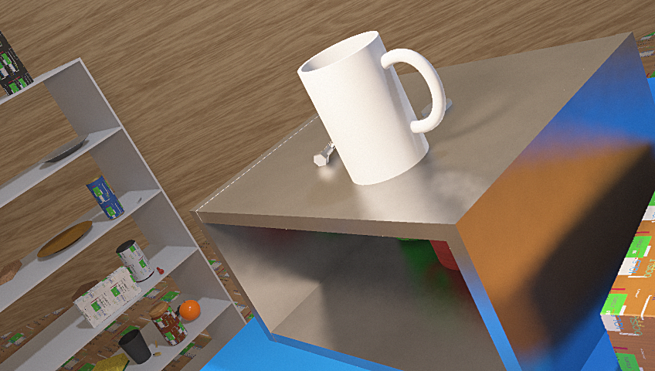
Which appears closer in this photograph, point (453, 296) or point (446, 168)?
point (446, 168)

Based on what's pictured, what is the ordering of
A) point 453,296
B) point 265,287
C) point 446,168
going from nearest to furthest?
point 446,168 < point 453,296 < point 265,287

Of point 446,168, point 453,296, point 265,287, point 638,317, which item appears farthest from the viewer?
point 265,287

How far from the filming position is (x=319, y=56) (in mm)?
559

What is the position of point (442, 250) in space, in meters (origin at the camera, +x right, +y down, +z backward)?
(0.116, 0.065, -0.681)

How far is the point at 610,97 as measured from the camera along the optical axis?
1.792 feet

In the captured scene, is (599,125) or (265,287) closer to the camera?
(599,125)

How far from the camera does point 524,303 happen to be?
0.47 m

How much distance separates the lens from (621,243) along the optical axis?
1.824 ft

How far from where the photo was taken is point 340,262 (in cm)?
80.9

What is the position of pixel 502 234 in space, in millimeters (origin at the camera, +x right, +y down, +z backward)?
(118, 33, -455)

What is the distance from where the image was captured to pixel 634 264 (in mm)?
480

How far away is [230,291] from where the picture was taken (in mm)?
2838

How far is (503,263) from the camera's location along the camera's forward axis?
45.6cm

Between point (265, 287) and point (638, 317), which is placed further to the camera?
point (265, 287)

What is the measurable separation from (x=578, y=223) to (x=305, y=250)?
1.122ft

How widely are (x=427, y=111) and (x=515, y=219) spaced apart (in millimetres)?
183

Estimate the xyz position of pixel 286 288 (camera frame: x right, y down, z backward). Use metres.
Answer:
(-0.046, 0.116, -0.758)

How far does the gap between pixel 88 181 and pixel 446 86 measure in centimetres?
153.3

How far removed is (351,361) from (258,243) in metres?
0.17

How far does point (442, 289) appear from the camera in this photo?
0.67m

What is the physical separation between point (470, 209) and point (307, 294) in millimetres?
379

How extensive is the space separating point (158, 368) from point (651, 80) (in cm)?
164.4
